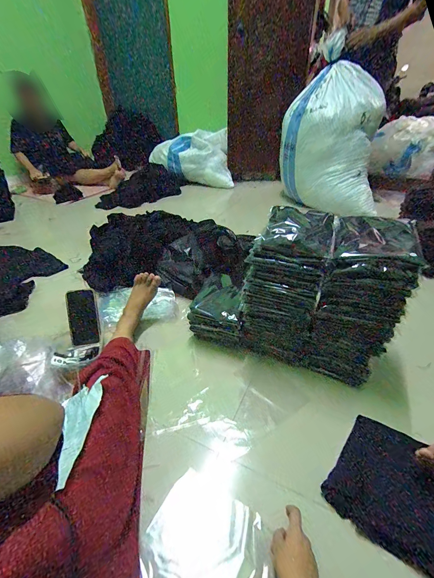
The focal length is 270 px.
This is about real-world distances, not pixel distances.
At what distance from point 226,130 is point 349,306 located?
2.081 meters

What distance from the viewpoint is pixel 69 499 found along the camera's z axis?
1.379 feet

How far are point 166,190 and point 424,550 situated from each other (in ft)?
7.747

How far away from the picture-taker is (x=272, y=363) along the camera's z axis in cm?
75.0

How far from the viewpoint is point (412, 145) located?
1969 mm

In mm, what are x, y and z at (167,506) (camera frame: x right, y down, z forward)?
(-92, 408, 513)

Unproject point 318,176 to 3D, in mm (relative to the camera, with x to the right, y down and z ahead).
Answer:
(603, -666, 1544)

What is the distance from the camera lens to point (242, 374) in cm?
78.0

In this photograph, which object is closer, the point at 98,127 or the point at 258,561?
the point at 258,561

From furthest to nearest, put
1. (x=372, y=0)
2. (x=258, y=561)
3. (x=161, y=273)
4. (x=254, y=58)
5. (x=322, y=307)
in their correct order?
(x=254, y=58) > (x=372, y=0) > (x=161, y=273) > (x=322, y=307) > (x=258, y=561)

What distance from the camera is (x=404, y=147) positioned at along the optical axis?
6.752ft

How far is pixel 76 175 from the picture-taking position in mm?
2126

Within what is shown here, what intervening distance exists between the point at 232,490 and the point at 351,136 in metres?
1.676

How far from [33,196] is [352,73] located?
7.479 feet

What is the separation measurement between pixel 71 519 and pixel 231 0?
2.506 meters

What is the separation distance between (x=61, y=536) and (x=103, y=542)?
63 millimetres

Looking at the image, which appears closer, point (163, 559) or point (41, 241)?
point (163, 559)

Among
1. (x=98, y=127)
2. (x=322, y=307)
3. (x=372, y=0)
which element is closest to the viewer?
(x=322, y=307)

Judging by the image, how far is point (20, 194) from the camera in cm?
204.9

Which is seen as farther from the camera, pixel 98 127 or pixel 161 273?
pixel 98 127

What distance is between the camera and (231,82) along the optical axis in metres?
2.013

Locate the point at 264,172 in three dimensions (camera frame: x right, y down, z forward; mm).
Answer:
(403, -986, 2212)

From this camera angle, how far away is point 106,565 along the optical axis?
39.0cm
